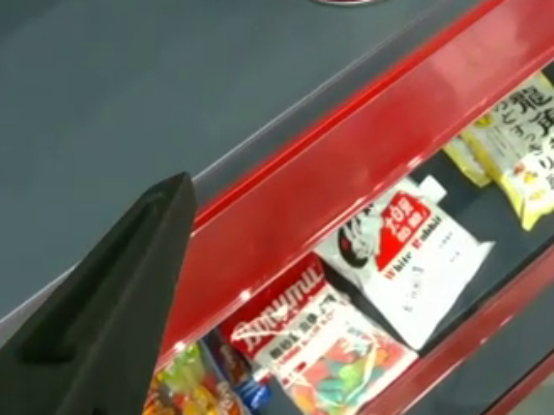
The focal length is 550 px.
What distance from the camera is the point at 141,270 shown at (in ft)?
0.332

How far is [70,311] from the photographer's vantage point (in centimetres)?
9.3

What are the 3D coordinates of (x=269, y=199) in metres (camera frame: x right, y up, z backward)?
(-0.002, 0.003, -0.205)

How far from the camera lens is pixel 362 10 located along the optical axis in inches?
8.31

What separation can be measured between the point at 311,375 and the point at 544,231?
0.290 meters

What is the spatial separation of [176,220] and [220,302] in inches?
4.24

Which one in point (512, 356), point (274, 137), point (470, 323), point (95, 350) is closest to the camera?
point (95, 350)

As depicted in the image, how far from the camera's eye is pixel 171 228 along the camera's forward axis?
11.7cm

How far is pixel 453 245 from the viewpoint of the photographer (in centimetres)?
56.0

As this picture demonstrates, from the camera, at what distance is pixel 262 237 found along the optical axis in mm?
213

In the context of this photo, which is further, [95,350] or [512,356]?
[512,356]

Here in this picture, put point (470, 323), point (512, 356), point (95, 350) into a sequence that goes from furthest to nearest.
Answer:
point (512, 356), point (470, 323), point (95, 350)

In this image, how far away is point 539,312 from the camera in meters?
0.895

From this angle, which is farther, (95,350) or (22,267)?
(22,267)

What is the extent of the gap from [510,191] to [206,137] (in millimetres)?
458

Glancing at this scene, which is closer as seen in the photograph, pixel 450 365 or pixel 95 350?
pixel 95 350

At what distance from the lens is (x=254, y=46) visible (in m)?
0.223

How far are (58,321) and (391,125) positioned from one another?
15.0cm

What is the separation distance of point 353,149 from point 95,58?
0.122 meters

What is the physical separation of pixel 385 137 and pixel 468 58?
4.5 centimetres

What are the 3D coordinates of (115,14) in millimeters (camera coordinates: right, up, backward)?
(-71, 87, -265)

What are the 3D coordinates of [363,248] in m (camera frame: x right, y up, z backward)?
(0.092, -0.044, -0.570)

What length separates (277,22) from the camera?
0.225 m
